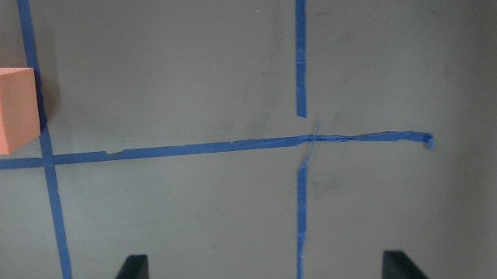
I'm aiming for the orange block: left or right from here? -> Left
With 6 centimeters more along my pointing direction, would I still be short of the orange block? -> Yes
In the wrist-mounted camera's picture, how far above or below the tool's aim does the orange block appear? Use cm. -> Up: 4.3 centimeters
